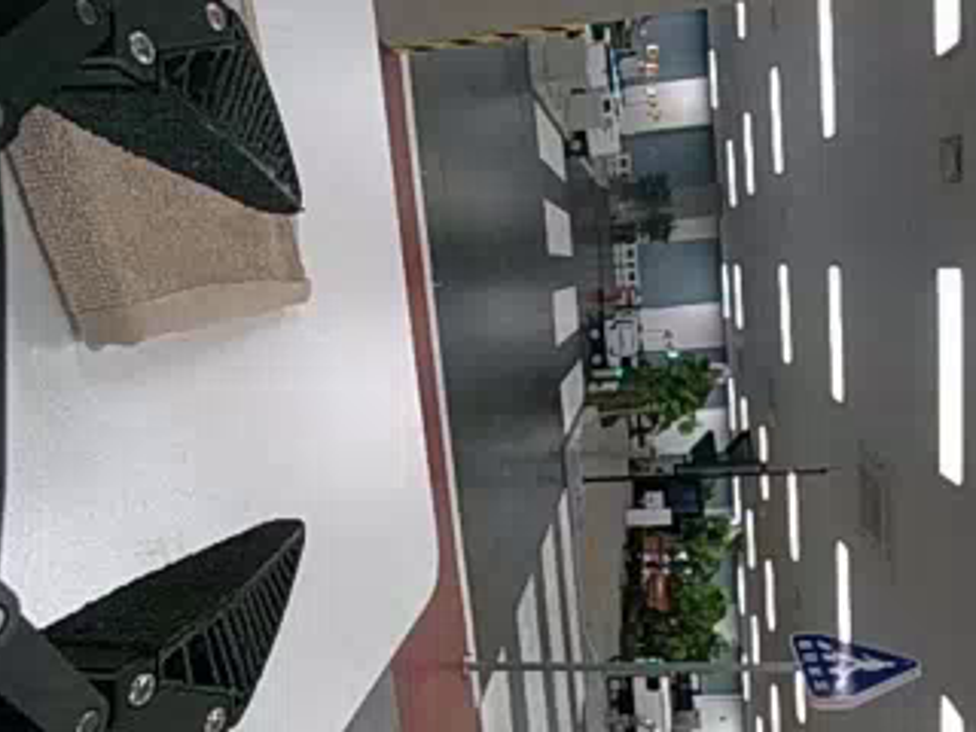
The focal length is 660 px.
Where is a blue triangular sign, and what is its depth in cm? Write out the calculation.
Location: (852, 672)
Edges: (803, 672), (919, 672)
Span in pixels = 919 - 803 = 116 px
True span ≈ 47.7 cm
Distance from the camera = focal length × true span / span in pixels = 660 × 47.7 / 116 = 271.4 cm
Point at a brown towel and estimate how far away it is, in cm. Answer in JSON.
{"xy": [169, 260], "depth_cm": 27.4}
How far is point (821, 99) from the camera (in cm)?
635.2
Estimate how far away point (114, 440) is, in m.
0.26
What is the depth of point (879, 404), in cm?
524.2
